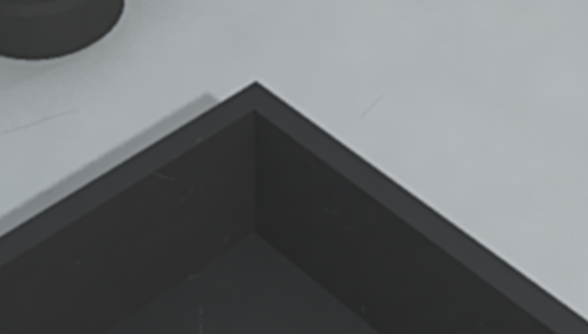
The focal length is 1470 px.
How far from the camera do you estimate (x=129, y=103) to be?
2.289ft

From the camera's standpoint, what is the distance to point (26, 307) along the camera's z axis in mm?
549

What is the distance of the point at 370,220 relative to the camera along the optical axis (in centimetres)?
56.2

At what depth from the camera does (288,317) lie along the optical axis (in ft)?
1.98

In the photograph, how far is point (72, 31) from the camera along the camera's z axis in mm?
708

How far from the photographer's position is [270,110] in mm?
585

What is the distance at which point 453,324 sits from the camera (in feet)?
1.82
